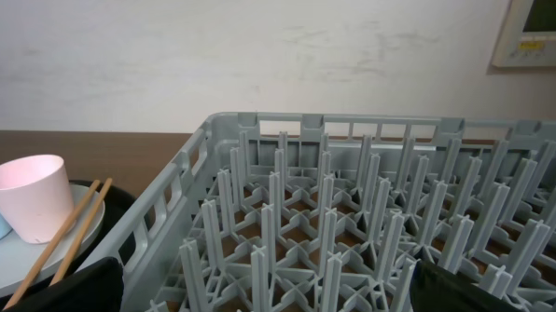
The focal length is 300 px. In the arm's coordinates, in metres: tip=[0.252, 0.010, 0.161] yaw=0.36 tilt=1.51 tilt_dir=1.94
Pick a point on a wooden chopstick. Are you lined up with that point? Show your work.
Wooden chopstick: pixel (50, 247)
Where the gripper would land if lowered vertically: below the image
Offset right in the image ≈ -0.226 m
Offset up in the image ≈ 0.161 m
Image right, in the arm's axes = (cos(yaw), sin(yaw)) = (cos(0.36), sin(0.36)) = (0.936, 0.352)
Image up, in the arm's axes = (-sin(yaw), cos(yaw)) = (-0.352, 0.936)
Move = offset right × image right + offset up × image up = -0.226 × (0.936, 0.352) + 0.161 × (-0.352, 0.936) = (-0.268, 0.071) m
Goal = tip + move = (0.252, 0.010) + (-0.268, 0.071) = (-0.016, 0.081) m
Distance to move = √((-0.268)² + 0.071²) = 0.277 m
Lined up (within 0.02 m)? 0.277 ≥ 0.02, so no
